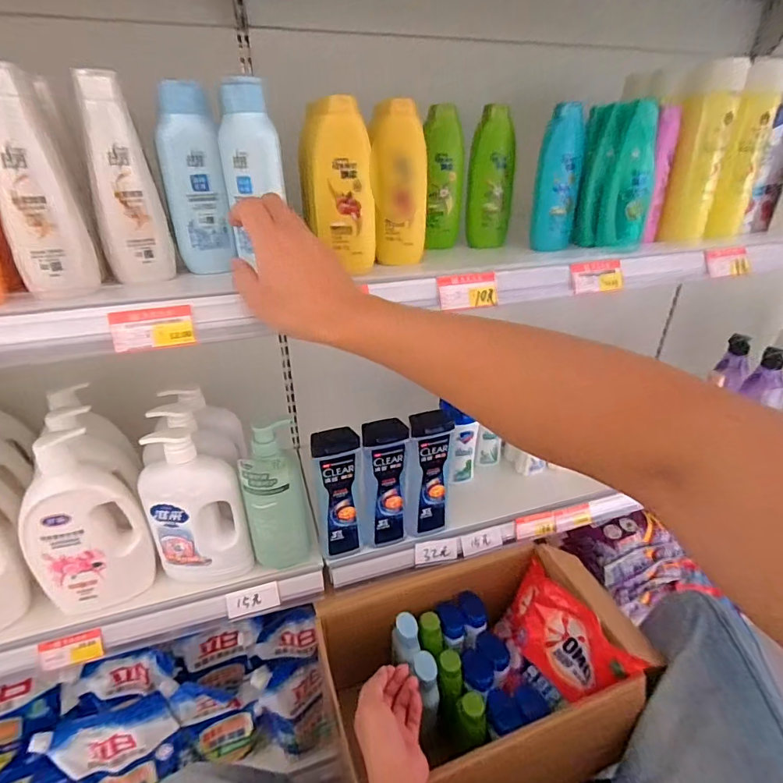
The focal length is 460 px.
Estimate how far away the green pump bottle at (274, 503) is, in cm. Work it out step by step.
Edges: (261, 426), (289, 567)
Real size ≈ 19.7 cm
Size in the image = sqrt((289 - 261)^2 + (567 - 426)^2) = 144 px
Depth = focal length * real size / size in the image = 460 * 19.7 / 144 = 62.9 cm
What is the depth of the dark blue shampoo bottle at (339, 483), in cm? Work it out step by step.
Edges: (334, 428), (335, 557)
Real size ≈ 18.3 cm
Size in the image = sqrt((335 - 334)^2 + (557 - 428)^2) = 129 px
Depth = focal length * real size / size in the image = 460 * 18.3 / 129 = 65.3 cm
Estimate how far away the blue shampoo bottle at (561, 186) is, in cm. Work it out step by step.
Edges: (570, 101), (546, 252)
Real size ≈ 19.3 cm
Size in the image = sqrt((570 - 546)^2 + (252 - 101)^2) = 153 px
Depth = focal length * real size / size in the image = 460 * 19.3 / 153 = 58.0 cm
